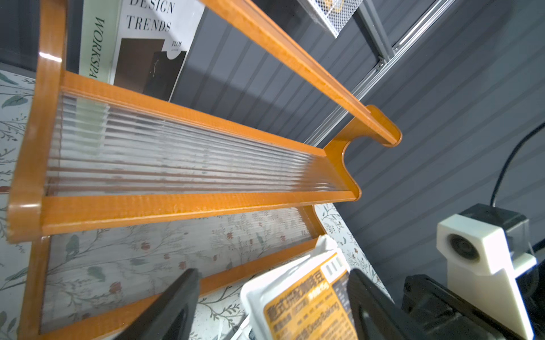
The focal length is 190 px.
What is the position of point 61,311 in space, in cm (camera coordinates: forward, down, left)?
(18.9, 13.2, 20.9)

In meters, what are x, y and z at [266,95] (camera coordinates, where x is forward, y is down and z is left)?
(0.594, -0.217, 0.017)

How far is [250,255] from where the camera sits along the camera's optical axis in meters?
0.362

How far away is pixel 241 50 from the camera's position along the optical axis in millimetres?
461

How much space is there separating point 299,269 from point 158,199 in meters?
0.119

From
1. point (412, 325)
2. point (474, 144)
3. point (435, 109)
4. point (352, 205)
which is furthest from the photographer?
point (352, 205)

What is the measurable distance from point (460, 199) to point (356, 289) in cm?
66.6

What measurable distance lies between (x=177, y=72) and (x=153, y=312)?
1.376ft

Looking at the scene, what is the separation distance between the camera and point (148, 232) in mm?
278

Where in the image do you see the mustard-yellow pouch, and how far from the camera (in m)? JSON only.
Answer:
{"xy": [300, 308], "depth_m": 0.123}

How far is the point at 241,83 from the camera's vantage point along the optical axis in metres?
0.528

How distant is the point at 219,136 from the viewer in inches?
10.29

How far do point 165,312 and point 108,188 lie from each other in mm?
119

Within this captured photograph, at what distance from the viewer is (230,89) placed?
528mm

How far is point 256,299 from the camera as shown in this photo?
4.58 inches

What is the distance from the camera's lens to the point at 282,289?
0.123 m

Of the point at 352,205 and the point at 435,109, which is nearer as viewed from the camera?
the point at 435,109

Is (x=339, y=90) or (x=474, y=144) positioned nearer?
(x=339, y=90)
